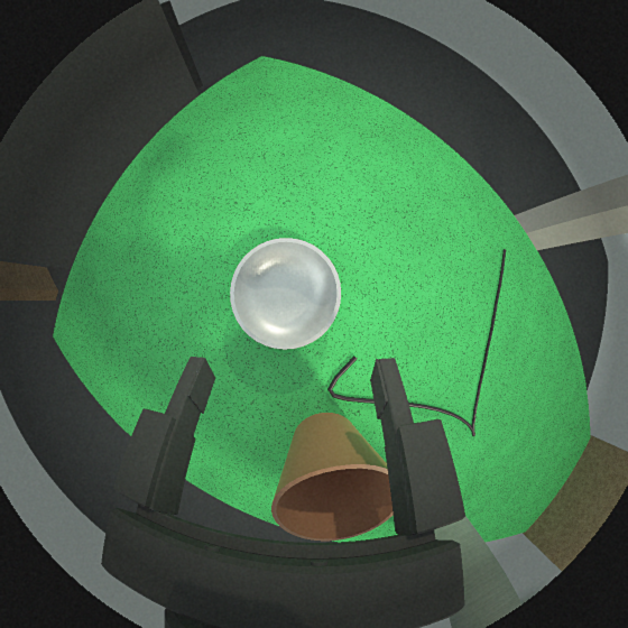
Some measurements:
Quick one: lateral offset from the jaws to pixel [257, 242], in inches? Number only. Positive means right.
-1.3
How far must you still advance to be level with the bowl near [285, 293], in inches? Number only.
2.8
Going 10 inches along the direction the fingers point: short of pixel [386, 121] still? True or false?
False.
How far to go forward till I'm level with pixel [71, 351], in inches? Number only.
0.7
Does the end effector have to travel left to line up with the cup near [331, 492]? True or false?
False.
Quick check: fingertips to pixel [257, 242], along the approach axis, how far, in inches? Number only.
3.9
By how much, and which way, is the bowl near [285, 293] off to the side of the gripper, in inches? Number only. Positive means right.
-0.3
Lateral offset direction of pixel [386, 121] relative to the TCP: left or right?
right
